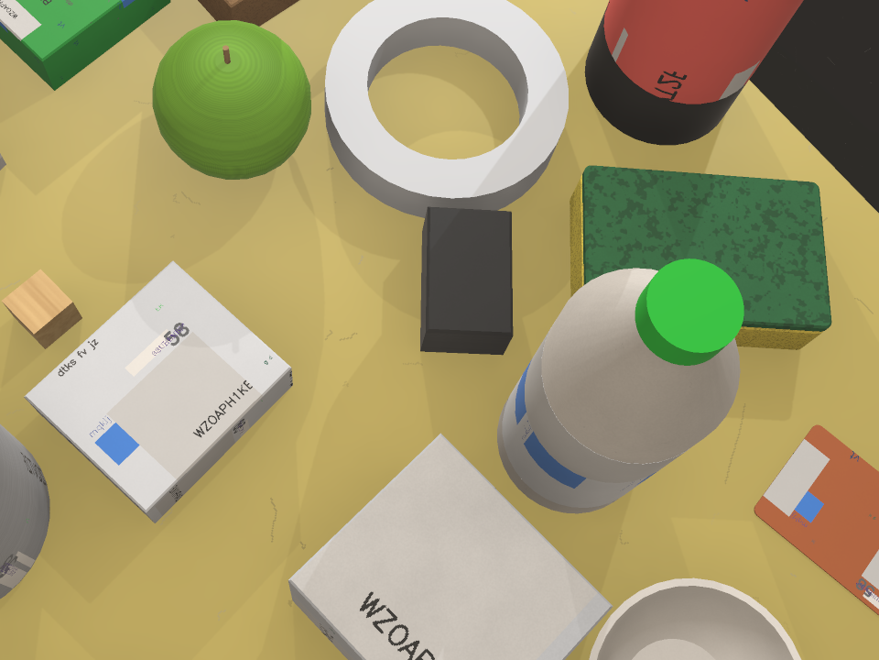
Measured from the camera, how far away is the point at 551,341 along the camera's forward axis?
1.250 ft

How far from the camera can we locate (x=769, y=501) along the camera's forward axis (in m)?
0.495

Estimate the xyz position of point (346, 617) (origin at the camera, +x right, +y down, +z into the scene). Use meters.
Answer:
(-0.032, 0.100, 0.385)

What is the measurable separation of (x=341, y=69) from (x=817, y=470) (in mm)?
285

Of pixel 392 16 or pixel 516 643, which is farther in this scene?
pixel 392 16

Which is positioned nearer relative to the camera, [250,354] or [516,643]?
[516,643]

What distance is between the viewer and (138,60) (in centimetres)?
53.5

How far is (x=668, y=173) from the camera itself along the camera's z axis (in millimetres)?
507

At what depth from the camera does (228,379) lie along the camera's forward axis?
0.460m

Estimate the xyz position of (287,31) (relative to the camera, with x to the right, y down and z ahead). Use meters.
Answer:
(-0.075, -0.147, 0.549)

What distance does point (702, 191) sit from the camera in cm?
50.5

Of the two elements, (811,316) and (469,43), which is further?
(469,43)

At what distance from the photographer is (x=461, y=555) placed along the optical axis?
1.301ft

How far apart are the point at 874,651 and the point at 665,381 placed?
0.698 ft

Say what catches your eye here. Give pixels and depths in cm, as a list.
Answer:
- block [42,309]: 46.9 cm
- box [445,575]: 39.4 cm

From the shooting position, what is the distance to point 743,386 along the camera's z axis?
0.513 m

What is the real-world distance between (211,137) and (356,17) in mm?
105

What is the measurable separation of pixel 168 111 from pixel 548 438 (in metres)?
0.214
